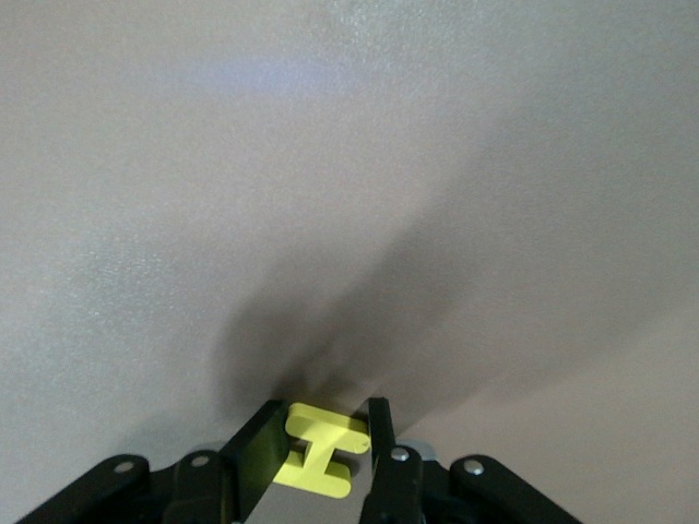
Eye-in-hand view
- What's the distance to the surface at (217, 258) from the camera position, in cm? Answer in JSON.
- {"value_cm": 13.9}
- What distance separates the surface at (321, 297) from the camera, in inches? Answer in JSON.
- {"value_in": 5.7}
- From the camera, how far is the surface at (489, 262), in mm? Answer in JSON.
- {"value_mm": 145}
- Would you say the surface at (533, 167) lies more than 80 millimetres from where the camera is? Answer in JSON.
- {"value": true}
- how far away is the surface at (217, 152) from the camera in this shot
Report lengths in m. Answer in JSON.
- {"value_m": 0.131}
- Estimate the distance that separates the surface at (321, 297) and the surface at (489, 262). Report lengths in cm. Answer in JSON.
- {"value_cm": 5.9}
